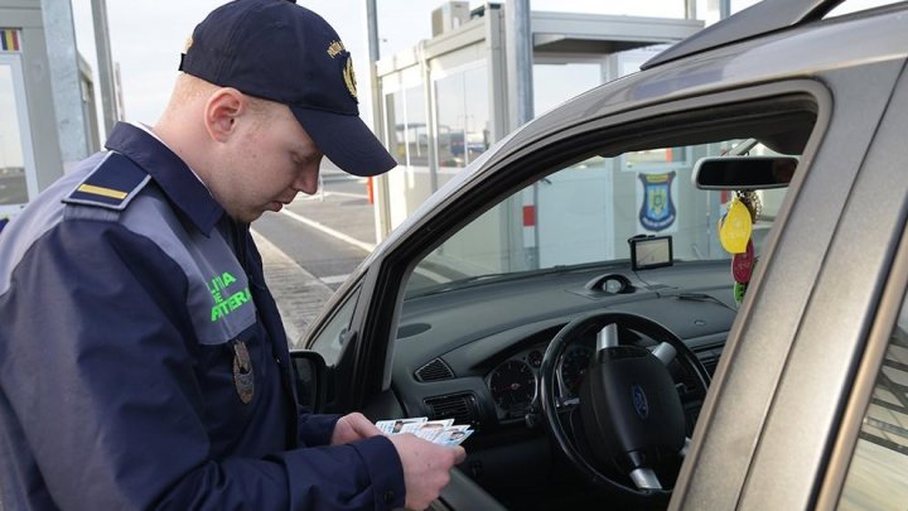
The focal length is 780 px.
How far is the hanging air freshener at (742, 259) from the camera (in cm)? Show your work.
Opposite edges: (749, 239), (742, 284)
Actual span ≈ 11.1 cm
Span in pixels = sqrt((749 - 742)^2 + (284 - 239)^2) = 46 px
Distance = focal length * actual span / span in pixels = 780 * 11.1 / 46 = 188.2 cm
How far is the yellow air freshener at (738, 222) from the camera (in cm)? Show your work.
Opposite edges: (745, 204), (726, 252)
Actual span ≈ 10.1 cm
Span in pixels = sqrt((745 - 726)^2 + (252 - 204)^2) = 52 px
Distance = focal length * actual span / span in pixels = 780 * 10.1 / 52 = 151.5 cm
